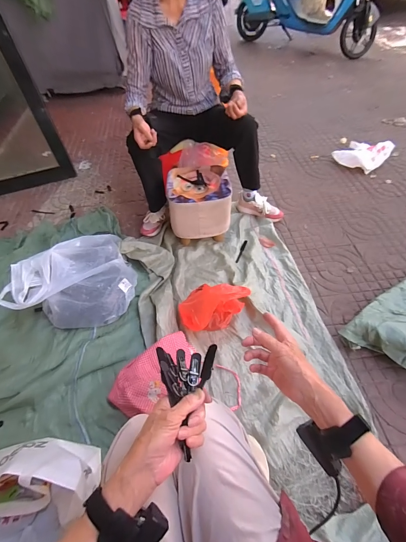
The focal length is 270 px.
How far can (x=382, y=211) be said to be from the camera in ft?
4.187

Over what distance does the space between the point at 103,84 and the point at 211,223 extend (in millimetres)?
1991

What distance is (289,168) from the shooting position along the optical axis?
1.525 metres

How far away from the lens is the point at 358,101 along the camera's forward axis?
186.5cm

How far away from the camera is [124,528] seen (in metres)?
0.287

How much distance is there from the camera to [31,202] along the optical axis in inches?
56.28

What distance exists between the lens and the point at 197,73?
1.048m

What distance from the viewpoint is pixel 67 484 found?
52.6 cm

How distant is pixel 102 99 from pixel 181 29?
1.590 m

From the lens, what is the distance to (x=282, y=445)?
725mm

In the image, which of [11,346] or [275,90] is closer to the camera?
[11,346]

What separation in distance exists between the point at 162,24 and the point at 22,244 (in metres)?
1.028

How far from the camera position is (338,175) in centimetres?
145.7

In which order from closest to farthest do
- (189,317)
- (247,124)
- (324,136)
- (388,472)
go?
1. (388,472)
2. (189,317)
3. (247,124)
4. (324,136)

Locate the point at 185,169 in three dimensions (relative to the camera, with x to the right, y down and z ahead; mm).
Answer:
(-78, -423, 1139)

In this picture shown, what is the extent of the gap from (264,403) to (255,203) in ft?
2.721

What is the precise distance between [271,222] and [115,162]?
1054mm

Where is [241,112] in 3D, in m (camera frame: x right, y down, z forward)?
(0.135, -0.565, 0.979)

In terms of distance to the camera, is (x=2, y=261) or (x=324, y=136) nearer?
(x=2, y=261)

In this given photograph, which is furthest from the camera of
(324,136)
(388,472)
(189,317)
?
(324,136)

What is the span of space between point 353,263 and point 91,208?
1.232 metres

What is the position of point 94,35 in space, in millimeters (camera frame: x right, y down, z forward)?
(-812, -1745, 2004)

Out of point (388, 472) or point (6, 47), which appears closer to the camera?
point (388, 472)
